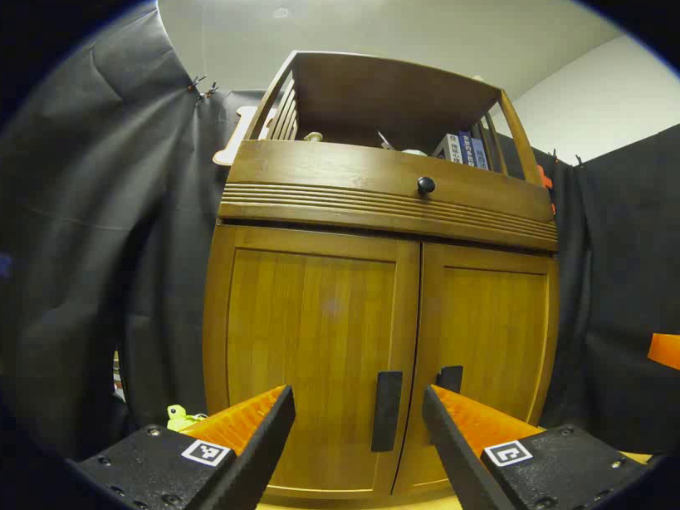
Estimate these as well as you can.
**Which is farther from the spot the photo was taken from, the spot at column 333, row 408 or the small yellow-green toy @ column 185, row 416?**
The small yellow-green toy @ column 185, row 416

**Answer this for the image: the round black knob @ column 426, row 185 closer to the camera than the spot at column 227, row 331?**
No

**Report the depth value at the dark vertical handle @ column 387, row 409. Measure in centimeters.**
25 cm

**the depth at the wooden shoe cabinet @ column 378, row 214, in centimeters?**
33 cm

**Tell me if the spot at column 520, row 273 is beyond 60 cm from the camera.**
No

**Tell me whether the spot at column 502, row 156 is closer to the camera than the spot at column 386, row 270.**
No

